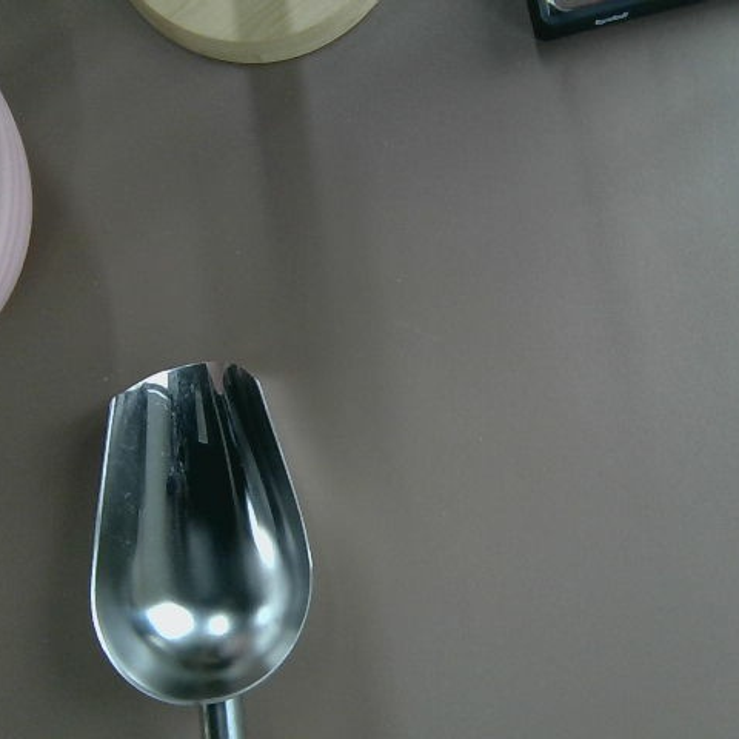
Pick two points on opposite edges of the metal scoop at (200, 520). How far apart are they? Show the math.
True span: about 14.8 cm
Edges: (200, 364), (200, 704)
Span in pixels = 704 - 364 = 340 px
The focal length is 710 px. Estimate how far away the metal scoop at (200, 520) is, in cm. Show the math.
Depth = focal length * true span / span in pixels = 710 * 14.8 / 340 = 30.9 cm
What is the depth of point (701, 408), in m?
0.337
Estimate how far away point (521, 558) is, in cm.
33.9
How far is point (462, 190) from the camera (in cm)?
34.2
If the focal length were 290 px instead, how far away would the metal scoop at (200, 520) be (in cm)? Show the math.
Depth = focal length * true span / span in pixels = 290 * 14.8 / 340 = 12.6 cm
